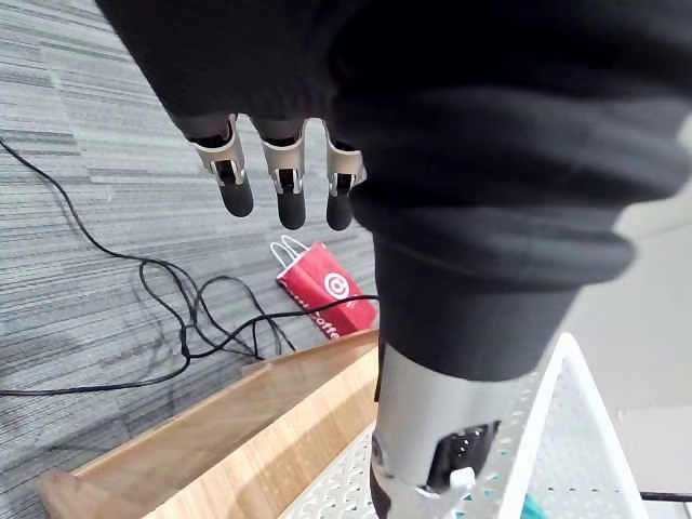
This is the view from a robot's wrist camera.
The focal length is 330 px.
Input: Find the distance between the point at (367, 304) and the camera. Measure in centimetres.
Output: 81.6 cm
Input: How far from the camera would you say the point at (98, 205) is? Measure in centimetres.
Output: 54.5 cm
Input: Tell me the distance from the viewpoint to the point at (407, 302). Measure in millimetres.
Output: 66 mm
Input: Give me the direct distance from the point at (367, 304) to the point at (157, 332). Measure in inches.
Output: 17.8 in
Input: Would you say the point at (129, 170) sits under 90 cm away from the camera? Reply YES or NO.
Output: YES
